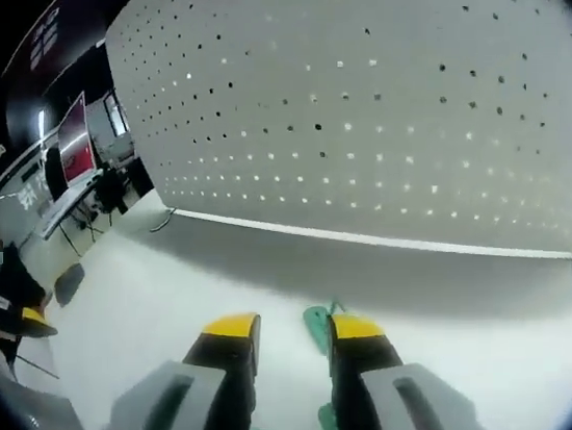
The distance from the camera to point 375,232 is 217 mm.
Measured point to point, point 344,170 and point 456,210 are 115 mm apart.
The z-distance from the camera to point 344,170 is 188 mm.
